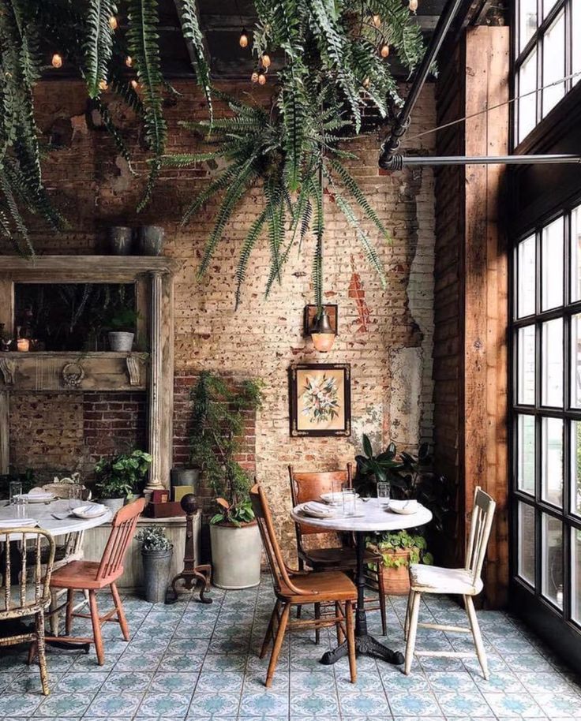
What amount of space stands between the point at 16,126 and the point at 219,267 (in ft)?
13.9

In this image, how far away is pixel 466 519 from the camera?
13.9ft

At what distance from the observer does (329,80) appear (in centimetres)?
274

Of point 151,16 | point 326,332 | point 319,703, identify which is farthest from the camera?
point 326,332

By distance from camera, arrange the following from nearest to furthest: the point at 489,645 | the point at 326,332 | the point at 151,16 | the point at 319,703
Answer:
the point at 151,16
the point at 319,703
the point at 489,645
the point at 326,332

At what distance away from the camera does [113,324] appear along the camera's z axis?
16.1ft

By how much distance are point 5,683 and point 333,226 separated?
384 centimetres

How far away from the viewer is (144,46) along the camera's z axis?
838 millimetres

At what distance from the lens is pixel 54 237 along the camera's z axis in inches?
205

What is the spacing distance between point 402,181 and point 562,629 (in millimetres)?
3500

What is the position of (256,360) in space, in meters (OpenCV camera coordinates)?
(-0.28, 0.00, 5.18)

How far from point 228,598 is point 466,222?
309cm

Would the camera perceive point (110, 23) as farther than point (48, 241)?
No

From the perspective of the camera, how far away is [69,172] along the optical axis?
521 centimetres

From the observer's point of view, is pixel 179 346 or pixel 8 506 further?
pixel 179 346

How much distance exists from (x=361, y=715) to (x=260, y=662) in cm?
73

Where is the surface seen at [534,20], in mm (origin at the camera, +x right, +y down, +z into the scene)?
(1509, -2099, 3883)

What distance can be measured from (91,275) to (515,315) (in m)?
3.18

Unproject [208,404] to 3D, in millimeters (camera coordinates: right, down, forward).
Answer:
(-666, 354, 5074)

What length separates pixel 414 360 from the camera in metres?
5.18

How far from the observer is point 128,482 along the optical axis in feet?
15.9

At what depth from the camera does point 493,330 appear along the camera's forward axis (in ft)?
14.0

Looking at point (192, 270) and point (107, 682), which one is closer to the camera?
point (107, 682)
